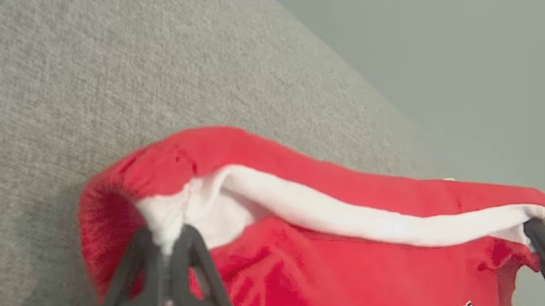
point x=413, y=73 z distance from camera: 81.8 centimetres
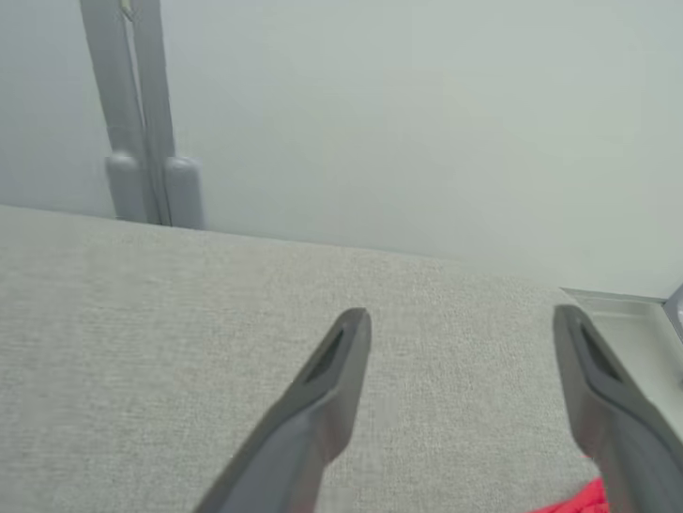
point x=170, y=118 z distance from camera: 63.1 centimetres
